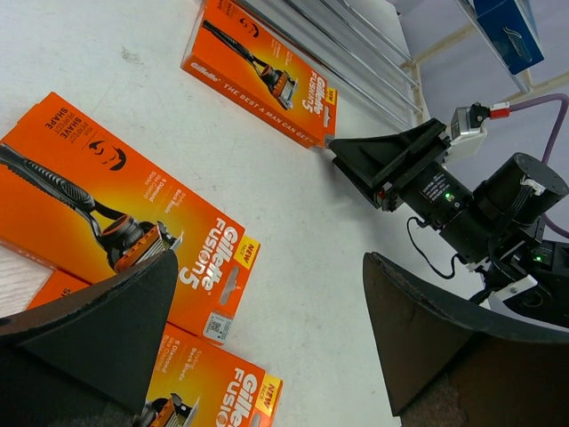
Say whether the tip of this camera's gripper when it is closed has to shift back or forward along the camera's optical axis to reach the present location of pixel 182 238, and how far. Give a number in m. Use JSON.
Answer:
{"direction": "forward", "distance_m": 0.119}

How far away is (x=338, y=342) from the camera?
387 mm

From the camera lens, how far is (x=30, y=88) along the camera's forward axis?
0.25 metres

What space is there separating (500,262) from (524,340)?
330 mm

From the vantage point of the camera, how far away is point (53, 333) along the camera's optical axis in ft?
0.23

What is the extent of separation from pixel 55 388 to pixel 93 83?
272 mm

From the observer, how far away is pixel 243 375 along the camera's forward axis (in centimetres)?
27.2

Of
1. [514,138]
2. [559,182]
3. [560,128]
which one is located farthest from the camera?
[514,138]

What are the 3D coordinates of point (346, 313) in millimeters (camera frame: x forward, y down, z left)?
(407, 112, -74)

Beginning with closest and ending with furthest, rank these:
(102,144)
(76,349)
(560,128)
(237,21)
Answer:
1. (76,349)
2. (102,144)
3. (237,21)
4. (560,128)

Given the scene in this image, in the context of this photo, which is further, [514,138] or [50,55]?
[514,138]

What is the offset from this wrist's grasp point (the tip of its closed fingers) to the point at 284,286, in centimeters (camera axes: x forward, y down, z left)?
(20.8, 5.3, -0.7)

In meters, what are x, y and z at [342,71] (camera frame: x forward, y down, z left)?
(0.526, -0.220, -0.091)

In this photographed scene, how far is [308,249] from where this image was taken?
15.42 inches

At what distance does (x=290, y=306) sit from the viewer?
1.164ft

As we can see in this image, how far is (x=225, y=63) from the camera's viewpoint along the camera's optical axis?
343 mm

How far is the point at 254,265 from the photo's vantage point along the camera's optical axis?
0.34 m

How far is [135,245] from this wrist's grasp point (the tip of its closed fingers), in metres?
0.14

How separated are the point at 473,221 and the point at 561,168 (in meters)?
0.44

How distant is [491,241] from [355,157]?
0.546 ft

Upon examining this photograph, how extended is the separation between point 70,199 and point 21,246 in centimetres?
3.9

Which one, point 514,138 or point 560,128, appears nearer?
point 560,128

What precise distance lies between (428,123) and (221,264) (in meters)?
0.27

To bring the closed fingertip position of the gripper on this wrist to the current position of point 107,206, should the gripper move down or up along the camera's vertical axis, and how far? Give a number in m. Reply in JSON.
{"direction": "up", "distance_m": 0.024}

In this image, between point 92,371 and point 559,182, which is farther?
point 559,182

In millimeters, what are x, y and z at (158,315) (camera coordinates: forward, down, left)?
(127, 36, 45)

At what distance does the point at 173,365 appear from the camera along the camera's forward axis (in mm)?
239
